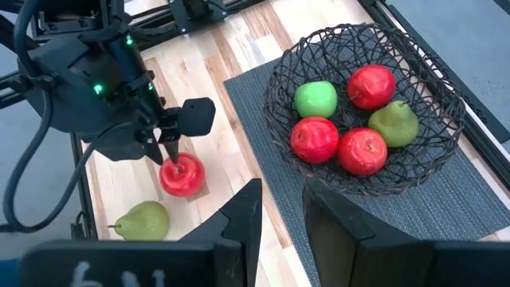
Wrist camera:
Depth-wise, along the approach, the red apple seen at (x=314, y=135) lies in front of the fingers by 31.2 centimeters.
Horizontally, the red apple seen at (x=314, y=135) is offset from the gripper to the right.
